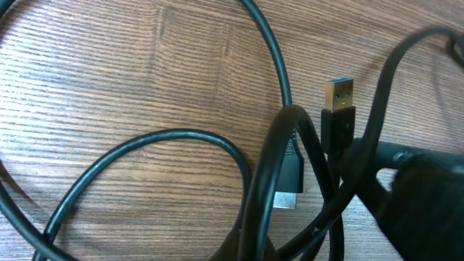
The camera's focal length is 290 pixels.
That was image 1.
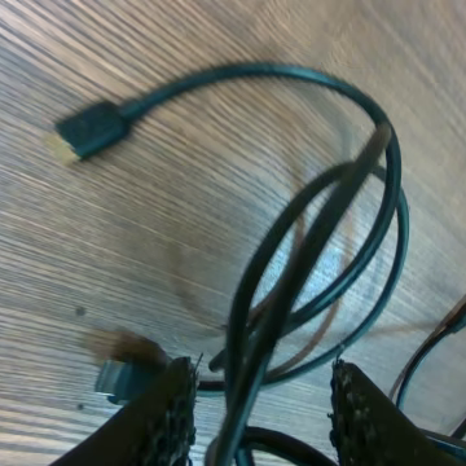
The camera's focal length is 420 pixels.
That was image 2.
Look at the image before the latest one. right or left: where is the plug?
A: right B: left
A
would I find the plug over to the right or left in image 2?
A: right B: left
B
